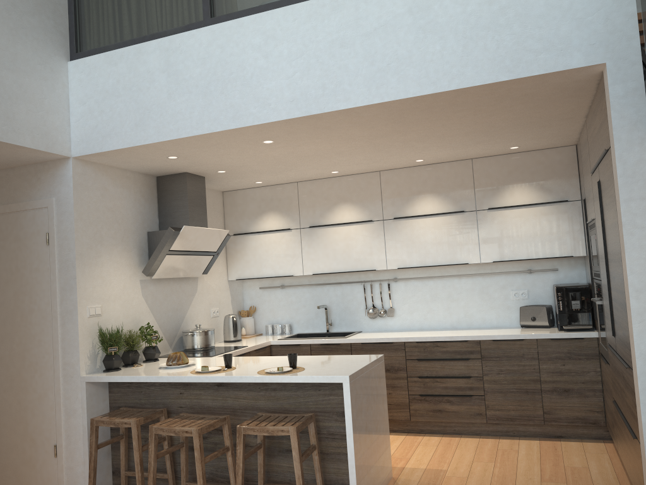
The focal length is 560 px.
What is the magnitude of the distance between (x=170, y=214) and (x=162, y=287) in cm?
63

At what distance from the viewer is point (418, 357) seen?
4.90m

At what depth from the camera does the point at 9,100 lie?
3.56 m

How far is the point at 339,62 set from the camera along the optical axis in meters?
3.31

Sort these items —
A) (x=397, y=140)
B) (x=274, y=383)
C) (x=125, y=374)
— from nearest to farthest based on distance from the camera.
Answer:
(x=274, y=383)
(x=125, y=374)
(x=397, y=140)

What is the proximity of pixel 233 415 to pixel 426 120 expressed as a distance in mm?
2328

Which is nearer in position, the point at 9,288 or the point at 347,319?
the point at 9,288

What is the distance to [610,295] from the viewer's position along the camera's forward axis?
11.2 feet

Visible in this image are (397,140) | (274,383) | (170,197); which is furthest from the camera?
(170,197)

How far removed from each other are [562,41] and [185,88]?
7.49ft

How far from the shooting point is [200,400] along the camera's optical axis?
3.82 meters

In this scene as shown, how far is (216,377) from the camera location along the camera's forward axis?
3530 mm

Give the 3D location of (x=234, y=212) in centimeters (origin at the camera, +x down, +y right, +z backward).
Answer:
(-32, -93, -590)

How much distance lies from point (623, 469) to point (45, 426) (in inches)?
159

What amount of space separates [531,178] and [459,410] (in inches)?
82.2

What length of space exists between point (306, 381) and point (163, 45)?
2396 millimetres

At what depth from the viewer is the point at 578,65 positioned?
9.34 ft

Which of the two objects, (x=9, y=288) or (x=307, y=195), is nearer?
(x=9, y=288)

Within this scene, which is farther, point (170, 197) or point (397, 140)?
point (170, 197)

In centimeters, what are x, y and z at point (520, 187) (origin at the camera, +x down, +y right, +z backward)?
(-48, 173, -490)

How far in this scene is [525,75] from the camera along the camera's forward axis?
294 cm

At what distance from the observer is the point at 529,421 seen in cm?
456

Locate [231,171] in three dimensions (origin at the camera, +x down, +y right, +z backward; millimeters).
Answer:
(-622, -799, -4905)
